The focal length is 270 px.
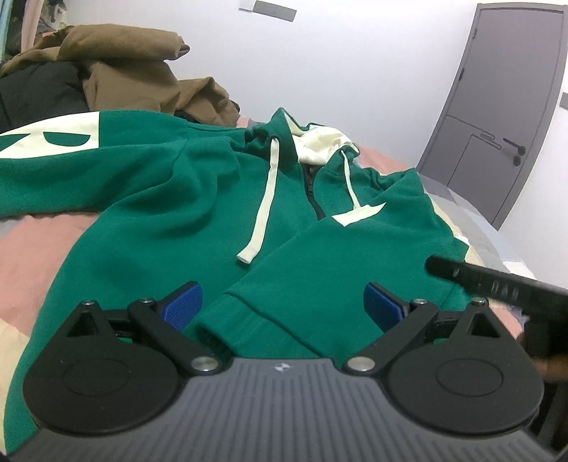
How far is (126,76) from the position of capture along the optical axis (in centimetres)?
35.5

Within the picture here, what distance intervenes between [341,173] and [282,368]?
484 millimetres

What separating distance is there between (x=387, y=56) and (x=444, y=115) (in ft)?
2.07

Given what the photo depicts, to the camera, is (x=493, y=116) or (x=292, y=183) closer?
(x=292, y=183)

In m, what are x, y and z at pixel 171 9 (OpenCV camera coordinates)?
(-0.685, -1.315, 1.111)

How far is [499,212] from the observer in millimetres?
1113

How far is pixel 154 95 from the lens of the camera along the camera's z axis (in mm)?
389

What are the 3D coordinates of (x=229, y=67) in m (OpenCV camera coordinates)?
(-0.336, -0.962, 1.406)

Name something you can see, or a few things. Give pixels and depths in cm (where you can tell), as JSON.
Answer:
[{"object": "green hoodie", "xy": [184, 199], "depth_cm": 28.0}, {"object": "grey door", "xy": [504, 117]}, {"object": "cuff", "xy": [230, 320]}]

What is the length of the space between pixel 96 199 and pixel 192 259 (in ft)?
0.46

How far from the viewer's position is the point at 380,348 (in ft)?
0.22

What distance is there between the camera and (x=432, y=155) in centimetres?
174.3

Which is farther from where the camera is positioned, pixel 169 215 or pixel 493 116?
pixel 493 116

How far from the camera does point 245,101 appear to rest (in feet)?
5.07

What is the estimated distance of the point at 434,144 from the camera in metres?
1.72

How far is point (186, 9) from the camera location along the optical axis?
1134 millimetres

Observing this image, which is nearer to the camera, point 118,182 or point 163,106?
point 118,182

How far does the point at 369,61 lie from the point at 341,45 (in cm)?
21.4
